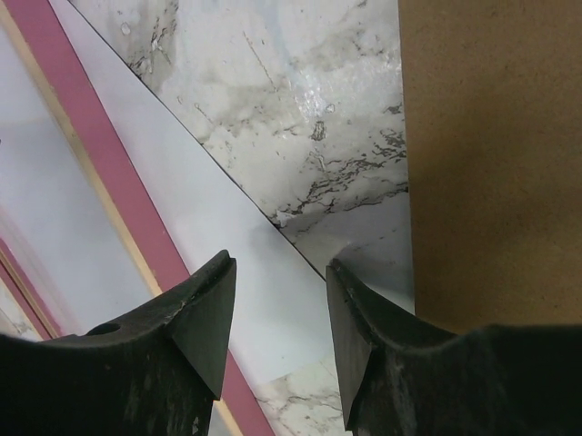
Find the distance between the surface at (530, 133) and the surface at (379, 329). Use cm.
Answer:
~6.5 centimetres
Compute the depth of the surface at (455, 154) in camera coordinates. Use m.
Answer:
~0.103 metres
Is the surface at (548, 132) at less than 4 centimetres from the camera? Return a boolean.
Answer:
false
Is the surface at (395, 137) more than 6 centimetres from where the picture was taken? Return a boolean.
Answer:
true
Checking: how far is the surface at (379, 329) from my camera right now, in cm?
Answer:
~7.7 centimetres
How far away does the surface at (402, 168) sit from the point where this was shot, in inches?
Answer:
~4.6 inches
